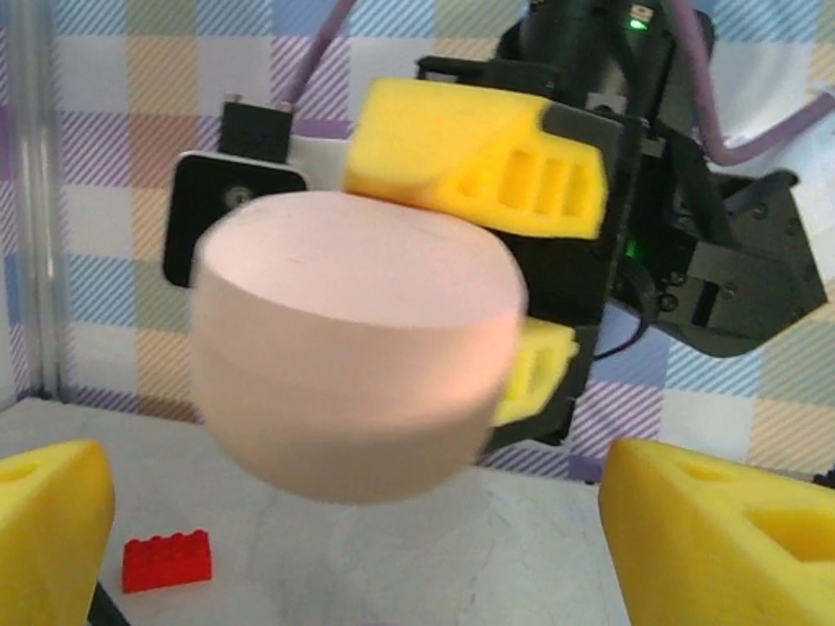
> Which one's further back, the case seen at x=360, y=334 or the red brick seen at x=167, y=558?
That's the red brick.
> What's the physical length of the red brick seen at x=167, y=558? A rough figure will do.
My estimate is 6 cm.
